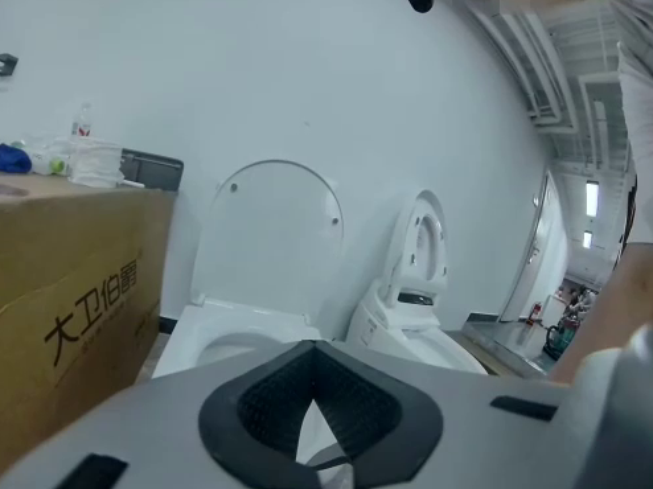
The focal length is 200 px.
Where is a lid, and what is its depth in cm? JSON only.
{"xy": [271, 241], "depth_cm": 50.5}
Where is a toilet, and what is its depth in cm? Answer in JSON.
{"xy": [394, 321], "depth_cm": 73.3}
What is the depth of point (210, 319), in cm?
42.7
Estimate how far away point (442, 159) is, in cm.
99.2
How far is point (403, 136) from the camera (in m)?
0.886
